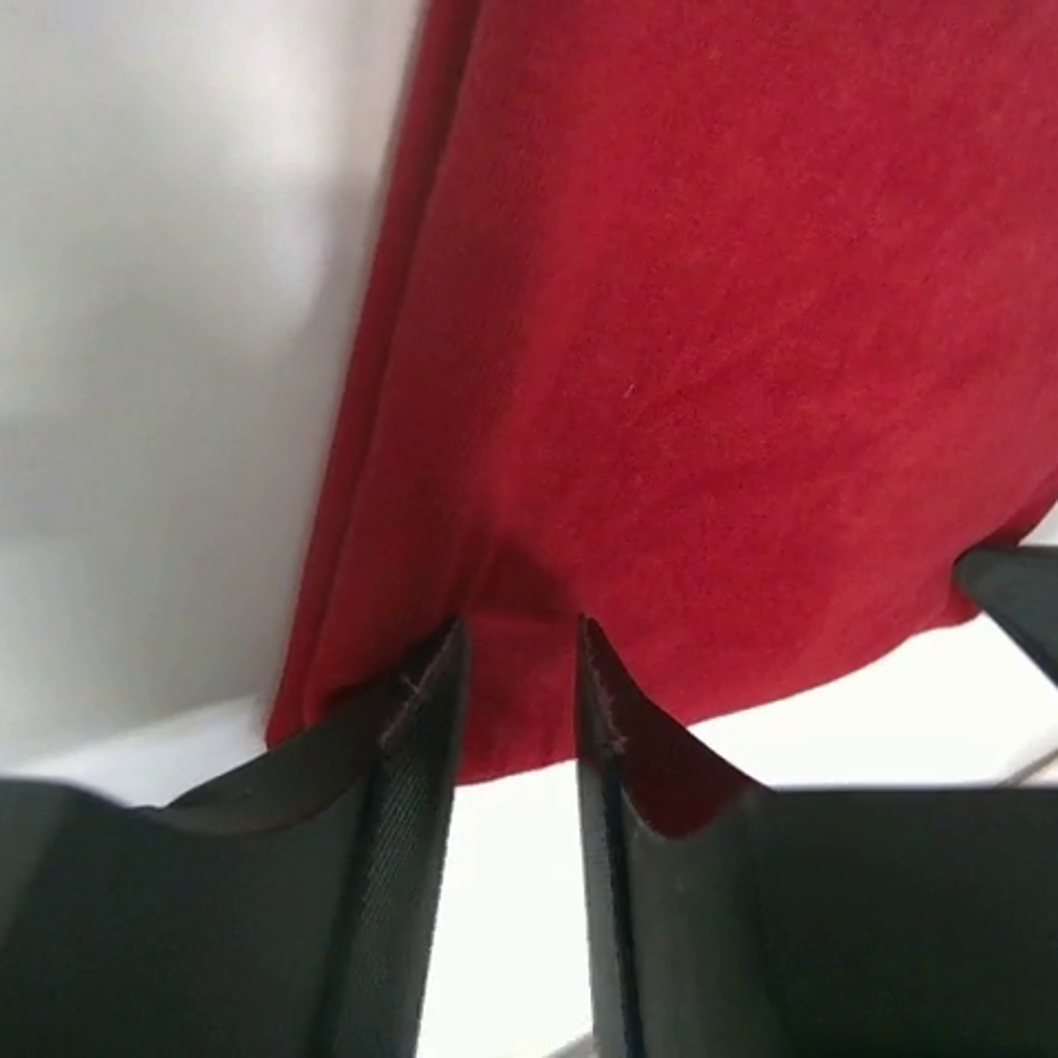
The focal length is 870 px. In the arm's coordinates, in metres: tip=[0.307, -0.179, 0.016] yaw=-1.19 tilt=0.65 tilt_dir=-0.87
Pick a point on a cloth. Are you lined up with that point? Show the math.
Cloth: pixel (765, 298)
Going straight down, the gripper lands at: (500, 619)
Gap right in the picture: about 0.054 m
Gap up in the picture: about 0.046 m
Picture right, in the arm's axes = (cos(yaw), sin(yaw)) = (cos(-1.19), sin(-1.19)) = (0.372, -0.928)
Picture up, in the arm's axes = (-sin(yaw), cos(yaw)) = (0.928, 0.372)
Move = gap right * picture right + gap up * picture up = 0.054 * (0.372, -0.928) + 0.046 * (0.928, 0.372) = (0.063, -0.033) m
Goal = tip + move = (0.307, -0.179) + (0.063, -0.033) = (0.370, -0.212) m
Length of the move = sqrt(0.063^2 + (-0.033)^2) = 0.071 m
Lined up (within 0.02 m)? 0.071 >= 0.02, so no
